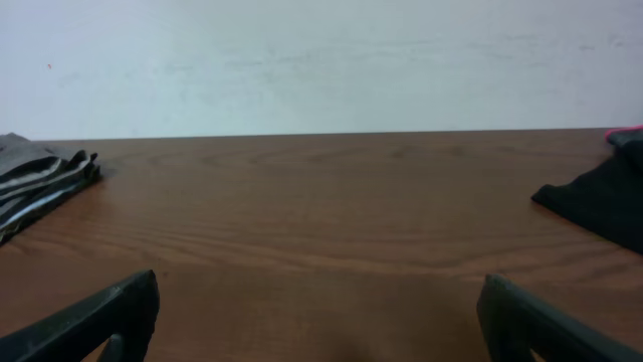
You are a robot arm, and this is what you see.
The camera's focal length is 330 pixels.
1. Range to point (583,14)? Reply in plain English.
In this image, the depth of point (583,14) is roughly 46.9 centimetres.
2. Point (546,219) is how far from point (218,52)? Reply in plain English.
As the crow flies, point (218,52) to point (546,219) is 56.4 centimetres.
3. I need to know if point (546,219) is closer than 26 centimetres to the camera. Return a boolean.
False
